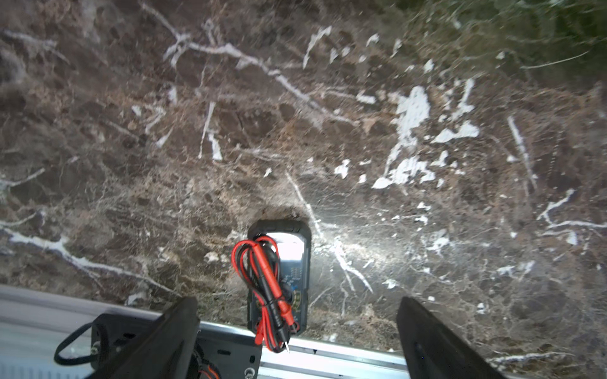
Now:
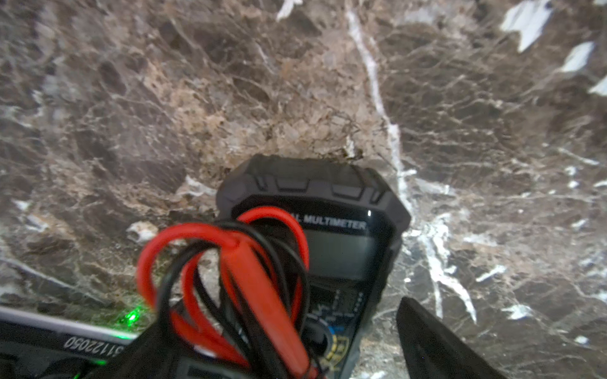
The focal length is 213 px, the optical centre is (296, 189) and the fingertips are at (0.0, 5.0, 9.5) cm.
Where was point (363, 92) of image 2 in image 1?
[295, 194]
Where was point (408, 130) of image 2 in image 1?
[314, 205]
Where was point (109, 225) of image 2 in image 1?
[196, 255]
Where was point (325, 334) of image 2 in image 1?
[290, 290]
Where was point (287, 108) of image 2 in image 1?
[269, 202]
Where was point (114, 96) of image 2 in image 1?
[208, 203]
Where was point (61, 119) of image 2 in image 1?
[187, 213]
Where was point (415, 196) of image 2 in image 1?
[323, 230]
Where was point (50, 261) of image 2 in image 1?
[165, 277]
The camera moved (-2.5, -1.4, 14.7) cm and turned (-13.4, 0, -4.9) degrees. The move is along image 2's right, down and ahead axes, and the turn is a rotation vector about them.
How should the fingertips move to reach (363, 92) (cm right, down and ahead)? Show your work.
In image 1: (295, 194)
Lens distortion: small
Without the rotation = (295, 194) rotated by (13.4, 0, 4.9) degrees = (297, 143)
Disparity in x = 297 - 363 = -66 px
Pixels from centre = 297 - 296 = 1 px
Depth = (focal length * move right - pixels from centre * move ahead) / disparity = (213 * (-2.5) - 1 * 14.7) / (-66) = (-532.5 - 14.7) / (-66) = -547.2 / (-66) = 8.3 cm
Right of the camera ~ 2.6 cm
Down from the camera ~ -3.6 cm
Offset = (right, down, depth) - fingertips = (2.6, -3.6, 8.3) - (0.0, 5.0, 9.5) = (2.6, -8.6, -1.2) cm
If I closed now, would that point be between the fingertips? no
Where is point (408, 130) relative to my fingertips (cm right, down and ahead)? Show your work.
In image 1: (314, 205)
Lens distortion: small
Without the rotation = (314, 205) rotated by (13.4, 0, 4.9) degrees = (315, 156)
Disparity in x = 315 - 408 = -93 px
Pixels from centre = 315 - 296 = 19 px
Depth = (focal length * move right - pixels from centre * move ahead) / disparity = (213 * (-2.5) - 19 * 14.7) / (-93) = (-532.5 - 279.3) / (-93) = -811.8 / (-93) = 8.7 cm
Right of the camera ~ 4.6 cm
Down from the camera ~ -2.2 cm
Offset = (right, down, depth) - fingertips = (4.6, -2.2, 8.7) - (0.0, 5.0, 9.5) = (4.6, -7.2, -0.8) cm
If I closed now, would that point be between the fingertips? no
